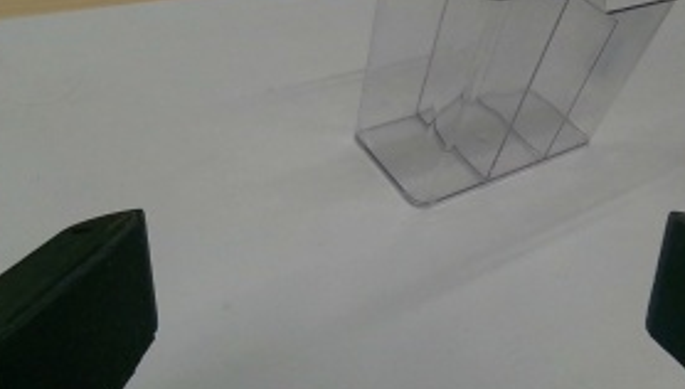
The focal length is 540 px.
Operator: Where in the image do you see the holder, and how far from the camera (in mm)?
Robot: [503, 60], 199 mm
Operator: Estimate the camera's range to pixel [321, 294].
Robot: 209 mm
